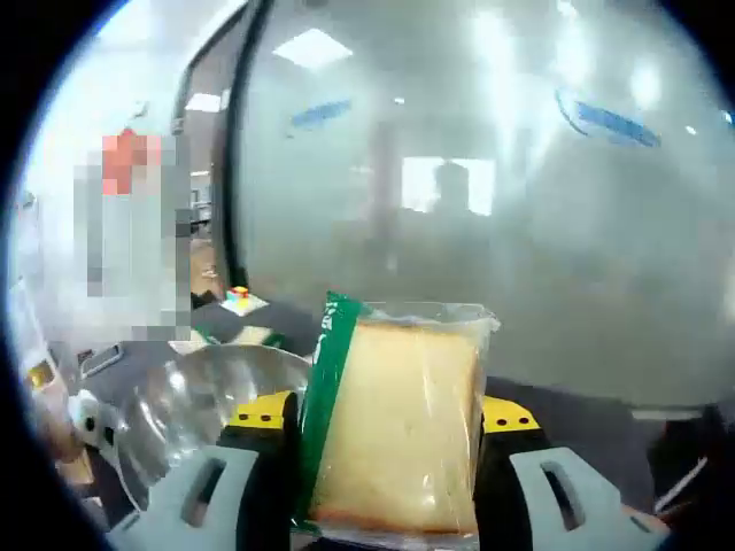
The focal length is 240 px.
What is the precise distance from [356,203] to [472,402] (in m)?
0.475

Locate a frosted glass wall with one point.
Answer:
(494, 195)

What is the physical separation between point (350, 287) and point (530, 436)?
527 millimetres

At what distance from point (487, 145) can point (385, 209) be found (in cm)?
23.5

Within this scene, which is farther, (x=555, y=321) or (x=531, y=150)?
(x=555, y=321)

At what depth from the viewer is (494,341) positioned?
0.431 metres

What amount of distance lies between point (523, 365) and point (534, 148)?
408 mm

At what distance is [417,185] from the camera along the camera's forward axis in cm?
42.4

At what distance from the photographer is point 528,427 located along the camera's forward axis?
6.6 centimetres

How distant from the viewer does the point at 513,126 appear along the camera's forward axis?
0.303 meters

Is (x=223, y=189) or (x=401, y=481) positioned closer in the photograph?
(x=401, y=481)

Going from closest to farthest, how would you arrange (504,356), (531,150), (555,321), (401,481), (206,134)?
(401,481) → (531,150) → (555,321) → (504,356) → (206,134)

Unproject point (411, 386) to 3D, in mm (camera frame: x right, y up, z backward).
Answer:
(13, -41, -88)

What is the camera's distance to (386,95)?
1.274ft

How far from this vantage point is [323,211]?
54.9 cm

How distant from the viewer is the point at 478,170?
361 millimetres

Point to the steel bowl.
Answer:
(211, 395)

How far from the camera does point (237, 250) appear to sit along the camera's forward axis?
0.795m

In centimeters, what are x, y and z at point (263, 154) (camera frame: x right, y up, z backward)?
(-34.8, 38.3, -60.0)
